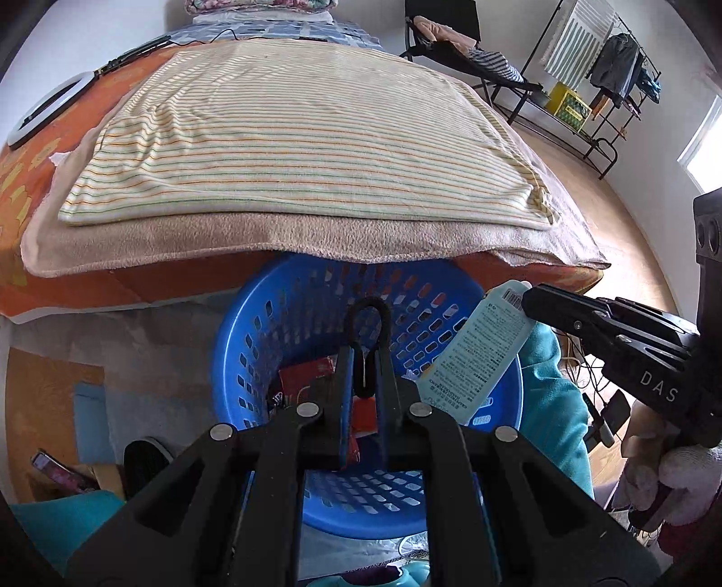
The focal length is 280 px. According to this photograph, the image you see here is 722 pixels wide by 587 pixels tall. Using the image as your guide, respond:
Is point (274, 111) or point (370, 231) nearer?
point (370, 231)

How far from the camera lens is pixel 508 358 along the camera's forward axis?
12.7 cm

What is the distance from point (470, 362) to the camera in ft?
0.428

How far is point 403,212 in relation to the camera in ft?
0.603

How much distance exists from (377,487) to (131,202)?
31.9 centimetres

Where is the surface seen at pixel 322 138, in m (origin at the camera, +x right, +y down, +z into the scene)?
(-0.032, -0.120, 0.207)

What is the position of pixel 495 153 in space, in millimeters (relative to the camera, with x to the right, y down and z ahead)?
(166, -162, 290)

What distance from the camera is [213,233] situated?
0.142 m

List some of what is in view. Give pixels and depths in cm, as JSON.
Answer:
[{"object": "bed", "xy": [289, 136], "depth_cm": 19.8}, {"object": "blue basket", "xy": [253, 325], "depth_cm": 21.1}, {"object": "pale blue tube", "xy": [479, 352], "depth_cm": 13.2}]

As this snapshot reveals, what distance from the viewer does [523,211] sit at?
243mm

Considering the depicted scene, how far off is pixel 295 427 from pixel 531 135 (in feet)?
7.213

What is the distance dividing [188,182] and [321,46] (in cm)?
42.7

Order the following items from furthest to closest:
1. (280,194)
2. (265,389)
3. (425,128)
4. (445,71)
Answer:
1. (445,71)
2. (265,389)
3. (425,128)
4. (280,194)

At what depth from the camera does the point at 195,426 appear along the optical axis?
12.18 inches

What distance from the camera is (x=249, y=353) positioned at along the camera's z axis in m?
0.218

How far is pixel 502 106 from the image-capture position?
1593 mm

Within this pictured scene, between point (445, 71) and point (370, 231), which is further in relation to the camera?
point (445, 71)

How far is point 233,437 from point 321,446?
24 millimetres
